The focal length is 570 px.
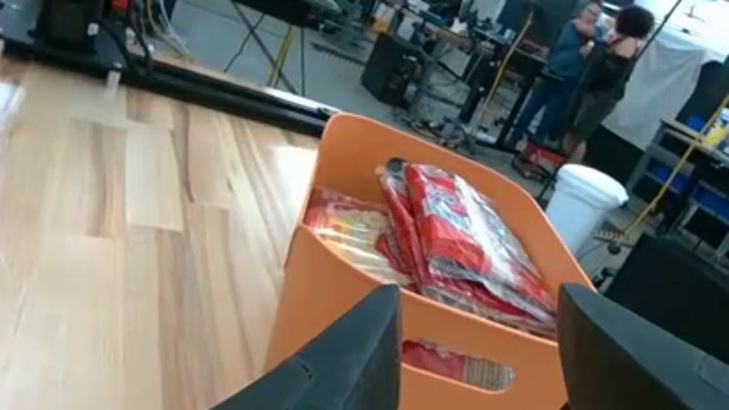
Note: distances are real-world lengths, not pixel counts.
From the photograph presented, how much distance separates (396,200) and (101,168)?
25.8 cm

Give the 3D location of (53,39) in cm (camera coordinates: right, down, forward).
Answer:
(-33.0, -17.8, 65.3)

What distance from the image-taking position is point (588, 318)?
0.283 feet

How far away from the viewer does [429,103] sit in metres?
4.71

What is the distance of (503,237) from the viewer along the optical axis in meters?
0.41

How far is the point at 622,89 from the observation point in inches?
142.09

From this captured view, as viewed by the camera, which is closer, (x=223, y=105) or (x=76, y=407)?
(x=76, y=407)

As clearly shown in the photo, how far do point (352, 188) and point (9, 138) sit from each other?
27.5 cm

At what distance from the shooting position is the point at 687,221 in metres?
3.11

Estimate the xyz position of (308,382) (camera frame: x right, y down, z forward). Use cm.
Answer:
(-0.6, 2.1, 6.8)

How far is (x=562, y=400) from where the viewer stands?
28.1 cm

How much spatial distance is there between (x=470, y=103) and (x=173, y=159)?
4068mm

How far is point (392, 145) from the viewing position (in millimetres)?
507

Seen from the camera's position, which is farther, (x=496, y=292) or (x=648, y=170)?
(x=648, y=170)

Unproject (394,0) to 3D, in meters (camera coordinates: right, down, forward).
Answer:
(0.262, -1.706, 4.788)

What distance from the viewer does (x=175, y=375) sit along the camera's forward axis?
327 millimetres

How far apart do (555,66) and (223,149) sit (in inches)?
145.21

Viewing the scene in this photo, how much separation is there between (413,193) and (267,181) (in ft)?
0.78

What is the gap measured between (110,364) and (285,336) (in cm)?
9.8

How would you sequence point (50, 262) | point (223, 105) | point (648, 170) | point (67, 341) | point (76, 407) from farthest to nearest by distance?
1. point (648, 170)
2. point (223, 105)
3. point (50, 262)
4. point (67, 341)
5. point (76, 407)

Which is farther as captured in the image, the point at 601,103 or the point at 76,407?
the point at 601,103

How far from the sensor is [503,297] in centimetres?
32.7

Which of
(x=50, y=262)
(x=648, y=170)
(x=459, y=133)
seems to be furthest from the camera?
(x=459, y=133)
